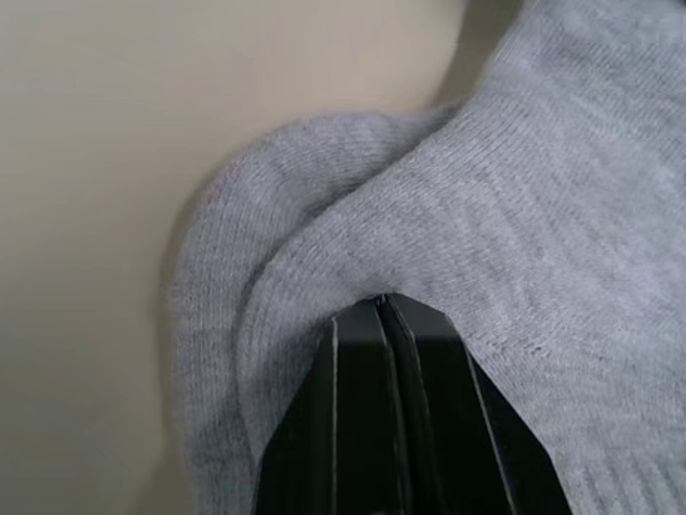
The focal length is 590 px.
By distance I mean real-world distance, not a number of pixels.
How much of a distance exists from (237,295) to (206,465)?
1.03 inches

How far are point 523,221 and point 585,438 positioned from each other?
0.039 m

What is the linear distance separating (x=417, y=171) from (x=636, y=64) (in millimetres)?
56

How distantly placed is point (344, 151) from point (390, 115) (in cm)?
1.7

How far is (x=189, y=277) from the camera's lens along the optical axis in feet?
0.309

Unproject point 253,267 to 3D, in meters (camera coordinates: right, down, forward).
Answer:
(-0.015, 0.002, 0.095)

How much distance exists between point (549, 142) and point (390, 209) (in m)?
0.035

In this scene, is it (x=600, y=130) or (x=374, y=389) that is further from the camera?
(x=600, y=130)

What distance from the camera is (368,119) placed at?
11.1 cm

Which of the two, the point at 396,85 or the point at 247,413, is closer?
the point at 247,413

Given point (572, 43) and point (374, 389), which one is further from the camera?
point (572, 43)

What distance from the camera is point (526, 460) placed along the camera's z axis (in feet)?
0.204

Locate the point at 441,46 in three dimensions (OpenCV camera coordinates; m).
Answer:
(0.023, -0.049, 0.134)

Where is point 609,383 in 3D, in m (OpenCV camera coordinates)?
(0.047, 0.022, 0.102)

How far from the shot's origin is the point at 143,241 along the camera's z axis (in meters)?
0.105

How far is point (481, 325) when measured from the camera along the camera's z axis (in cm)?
9.8

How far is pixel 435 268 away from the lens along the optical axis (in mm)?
96

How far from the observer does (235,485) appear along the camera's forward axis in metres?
0.087

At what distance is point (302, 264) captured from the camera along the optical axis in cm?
9.0

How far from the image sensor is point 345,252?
92 millimetres

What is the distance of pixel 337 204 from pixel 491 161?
2.9 centimetres
